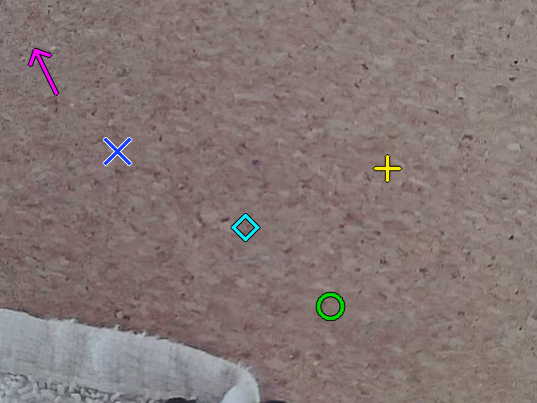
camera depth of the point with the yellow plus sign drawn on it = 10.7 centimeters.
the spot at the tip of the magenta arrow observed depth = 11.7 centimeters.
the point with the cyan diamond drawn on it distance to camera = 10.9 centimeters.
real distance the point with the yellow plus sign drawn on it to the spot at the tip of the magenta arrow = 6.2 centimeters.
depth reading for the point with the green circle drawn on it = 10.6 centimeters.
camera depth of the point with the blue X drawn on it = 11.3 centimeters.
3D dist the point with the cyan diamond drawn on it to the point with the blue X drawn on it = 2.4 centimeters.
